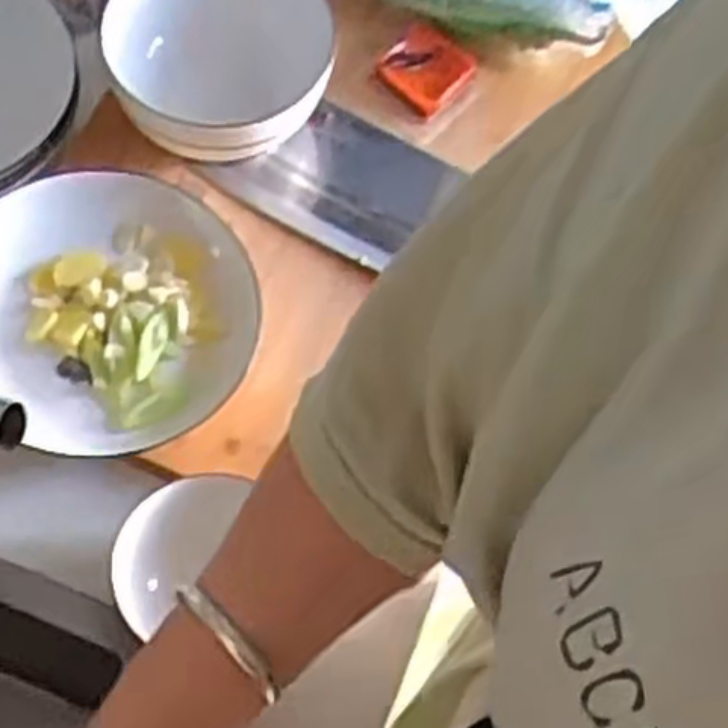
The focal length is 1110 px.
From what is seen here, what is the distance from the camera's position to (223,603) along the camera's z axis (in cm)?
44.9

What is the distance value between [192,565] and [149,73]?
359 mm

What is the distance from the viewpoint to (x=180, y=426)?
67.2 centimetres

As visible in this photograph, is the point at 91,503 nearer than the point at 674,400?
No

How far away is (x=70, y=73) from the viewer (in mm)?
825

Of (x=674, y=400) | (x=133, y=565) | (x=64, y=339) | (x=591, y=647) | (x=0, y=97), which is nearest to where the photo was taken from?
(x=674, y=400)

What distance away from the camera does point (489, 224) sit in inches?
14.66

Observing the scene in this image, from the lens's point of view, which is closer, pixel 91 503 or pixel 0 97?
pixel 91 503

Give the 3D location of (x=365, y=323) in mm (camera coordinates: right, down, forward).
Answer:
(-1, -15, 420)

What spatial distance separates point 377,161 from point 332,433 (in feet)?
1.484

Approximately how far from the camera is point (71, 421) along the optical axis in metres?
0.671

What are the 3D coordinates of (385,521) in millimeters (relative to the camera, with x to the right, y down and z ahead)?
(8, 63, 442)

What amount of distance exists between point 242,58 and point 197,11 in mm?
49

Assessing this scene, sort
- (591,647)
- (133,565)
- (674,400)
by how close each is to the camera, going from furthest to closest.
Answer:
(133,565)
(591,647)
(674,400)

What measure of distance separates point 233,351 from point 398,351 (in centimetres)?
31.2

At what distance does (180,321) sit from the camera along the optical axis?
71.6 centimetres

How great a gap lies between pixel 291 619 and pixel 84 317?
0.318 meters

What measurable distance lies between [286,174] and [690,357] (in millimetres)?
573

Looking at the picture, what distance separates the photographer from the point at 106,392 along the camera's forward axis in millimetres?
686

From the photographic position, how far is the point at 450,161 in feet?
2.852

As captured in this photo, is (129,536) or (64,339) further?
(64,339)

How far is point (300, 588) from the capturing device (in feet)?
1.512

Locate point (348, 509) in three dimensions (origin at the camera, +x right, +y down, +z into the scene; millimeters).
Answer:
(-7, 58, 441)
